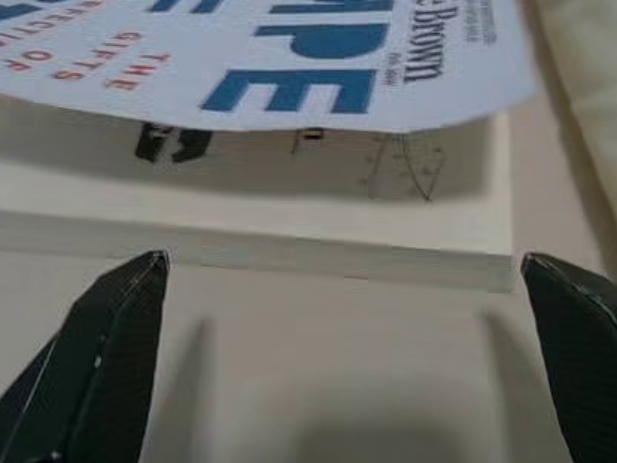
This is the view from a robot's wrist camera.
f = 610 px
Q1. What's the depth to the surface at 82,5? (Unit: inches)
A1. 7.7 in.

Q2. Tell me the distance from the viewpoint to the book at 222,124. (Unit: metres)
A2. 0.141 m.

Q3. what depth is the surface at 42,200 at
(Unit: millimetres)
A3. 164 mm.

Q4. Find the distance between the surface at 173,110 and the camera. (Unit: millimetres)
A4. 145 mm.

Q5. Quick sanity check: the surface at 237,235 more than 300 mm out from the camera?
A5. No.

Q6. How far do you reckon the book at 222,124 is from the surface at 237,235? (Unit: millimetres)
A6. 30 mm.

